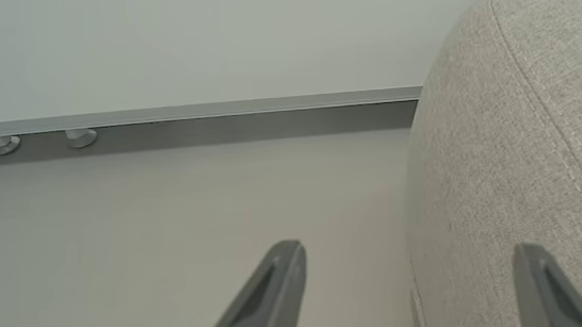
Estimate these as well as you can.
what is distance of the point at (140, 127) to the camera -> approximately 31.5 in
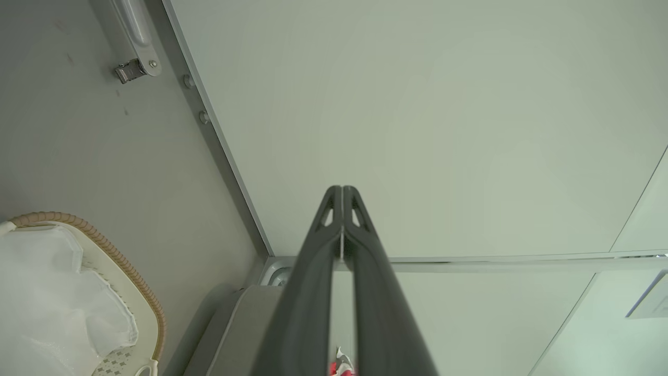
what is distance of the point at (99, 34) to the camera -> approximately 18.3 in
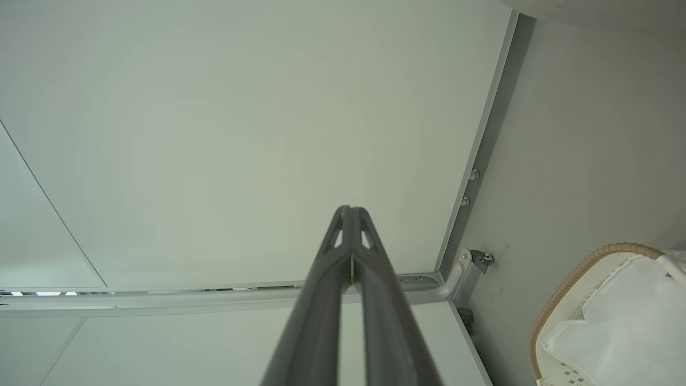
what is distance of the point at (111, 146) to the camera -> approximately 23.9 in
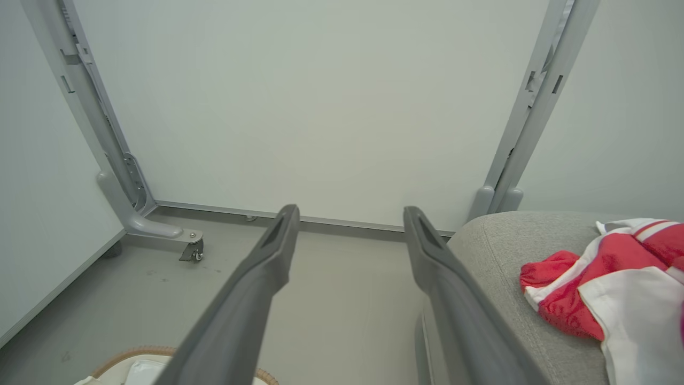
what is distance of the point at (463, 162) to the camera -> approximately 24.4 in
